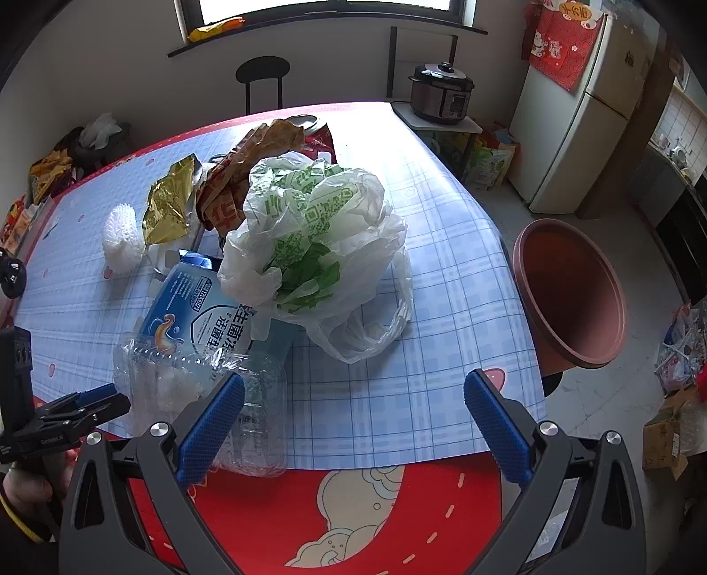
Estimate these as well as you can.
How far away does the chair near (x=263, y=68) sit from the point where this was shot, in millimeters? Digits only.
780
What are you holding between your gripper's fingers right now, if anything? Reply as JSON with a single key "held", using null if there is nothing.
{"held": null}
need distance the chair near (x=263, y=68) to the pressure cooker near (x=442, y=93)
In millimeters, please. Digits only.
747
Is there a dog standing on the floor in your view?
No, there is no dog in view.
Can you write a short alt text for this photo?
A robot gripper reaches toward a checked table covered with plastic bags, wrappers and packaging in a home kitchen area.
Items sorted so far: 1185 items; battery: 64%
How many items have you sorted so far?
1185 items
